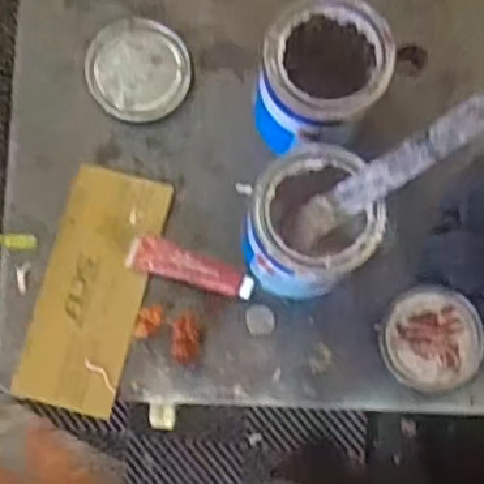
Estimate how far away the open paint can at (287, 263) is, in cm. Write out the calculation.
Opposite edges: (311, 142), (311, 298)
Actual span ≈ 13.7 cm
Apparent span = 298 - 142 = 156 px
Focal length ≈ 780 px
Depth = focal length × actual span / apparent span = 780 × 13.7 / 156 = 68.5 cm
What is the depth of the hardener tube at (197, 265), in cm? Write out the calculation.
Opposite edges: (129, 248), (255, 285)
Actual span ≈ 12.2 cm
Apparent span = √((255 - 129)² + (285 - 248)²) = 131 px
Depth = focal length × actual span / apparent span = 780 × 12.2 / 131 = 72.6 cm
